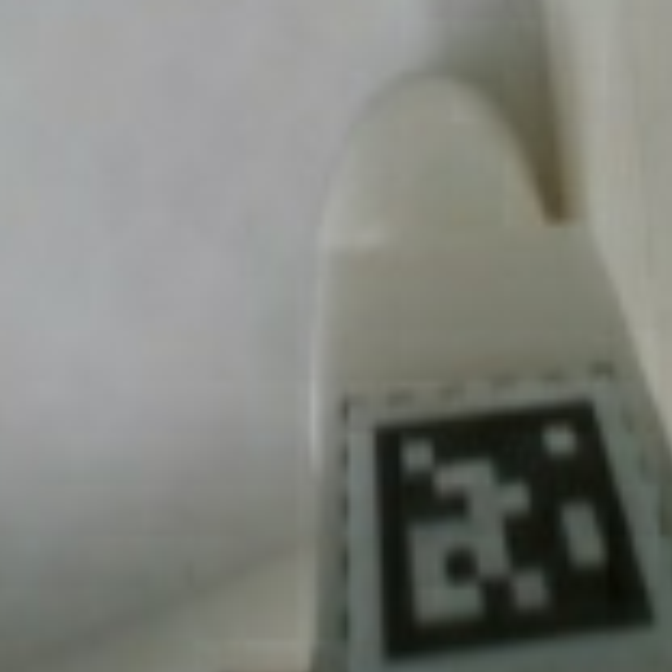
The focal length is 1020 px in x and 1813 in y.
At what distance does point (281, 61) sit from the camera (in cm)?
14.2

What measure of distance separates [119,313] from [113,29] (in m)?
0.023

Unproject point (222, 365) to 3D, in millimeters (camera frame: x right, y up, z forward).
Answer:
(-16, -2, 152)

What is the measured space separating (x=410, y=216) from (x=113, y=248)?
43mm

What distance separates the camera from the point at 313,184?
0.146m

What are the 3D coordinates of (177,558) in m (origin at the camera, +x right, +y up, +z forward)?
(-0.023, -0.019, 0.159)

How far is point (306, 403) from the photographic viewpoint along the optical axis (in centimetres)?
15.3

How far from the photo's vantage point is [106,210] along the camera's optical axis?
14.7 cm

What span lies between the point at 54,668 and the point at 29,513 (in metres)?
0.014

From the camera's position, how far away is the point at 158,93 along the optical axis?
0.143m

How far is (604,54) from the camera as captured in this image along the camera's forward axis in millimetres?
115

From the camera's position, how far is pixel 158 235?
0.484ft

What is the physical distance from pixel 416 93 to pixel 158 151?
36mm

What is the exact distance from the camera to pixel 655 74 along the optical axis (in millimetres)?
116

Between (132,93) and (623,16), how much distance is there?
6.7 cm

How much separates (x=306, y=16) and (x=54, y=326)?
0.044m

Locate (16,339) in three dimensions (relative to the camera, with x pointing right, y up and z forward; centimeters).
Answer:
(-4.4, 0.0, 15.1)

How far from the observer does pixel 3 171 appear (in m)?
0.145
